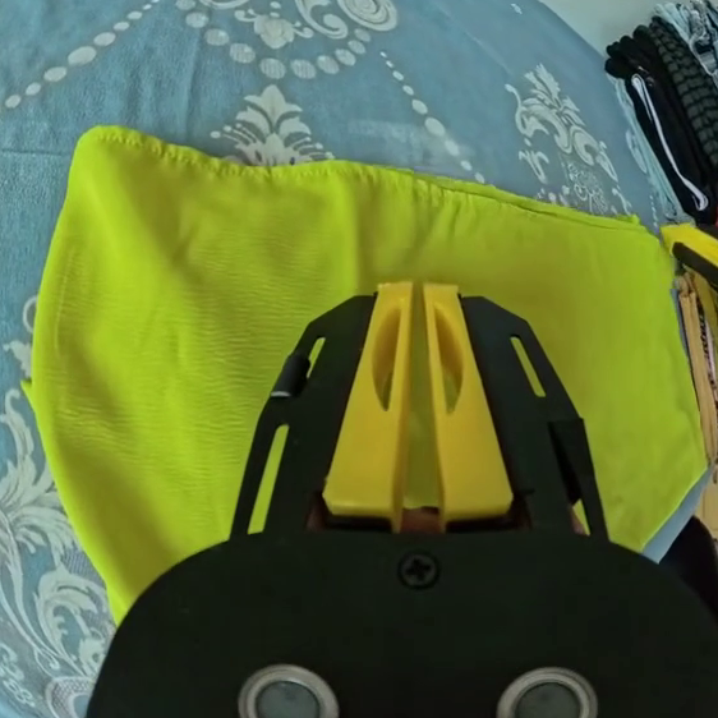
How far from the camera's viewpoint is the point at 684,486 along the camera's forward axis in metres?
0.38

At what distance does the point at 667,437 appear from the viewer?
375mm

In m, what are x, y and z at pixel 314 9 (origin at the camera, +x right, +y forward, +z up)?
(-0.060, 0.241, 0.329)

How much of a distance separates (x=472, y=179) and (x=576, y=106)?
395mm

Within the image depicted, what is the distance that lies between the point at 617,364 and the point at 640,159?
59.6 centimetres

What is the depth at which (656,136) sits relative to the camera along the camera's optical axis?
523mm

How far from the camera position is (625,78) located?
539 mm

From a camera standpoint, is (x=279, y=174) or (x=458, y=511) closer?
(x=458, y=511)

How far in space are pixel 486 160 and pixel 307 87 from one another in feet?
0.63

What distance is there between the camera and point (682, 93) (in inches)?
16.31

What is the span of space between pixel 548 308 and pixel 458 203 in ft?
0.43

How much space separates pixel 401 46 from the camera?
0.915 feet

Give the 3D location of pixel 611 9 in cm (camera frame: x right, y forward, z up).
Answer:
(58.2, 43.8, 83.3)

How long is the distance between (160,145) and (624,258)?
50.6 cm

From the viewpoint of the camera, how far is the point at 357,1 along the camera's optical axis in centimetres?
26.1

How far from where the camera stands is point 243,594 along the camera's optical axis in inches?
2.06

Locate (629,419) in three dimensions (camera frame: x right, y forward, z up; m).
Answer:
(0.306, 0.339, -0.083)

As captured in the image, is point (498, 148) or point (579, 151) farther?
point (579, 151)

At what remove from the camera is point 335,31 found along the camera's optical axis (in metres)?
0.25

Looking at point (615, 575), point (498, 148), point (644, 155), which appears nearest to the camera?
point (615, 575)

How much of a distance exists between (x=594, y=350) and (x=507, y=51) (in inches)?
17.49

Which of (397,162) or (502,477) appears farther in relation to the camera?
(397,162)

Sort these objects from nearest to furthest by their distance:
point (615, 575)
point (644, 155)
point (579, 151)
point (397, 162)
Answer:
point (615, 575)
point (397, 162)
point (579, 151)
point (644, 155)
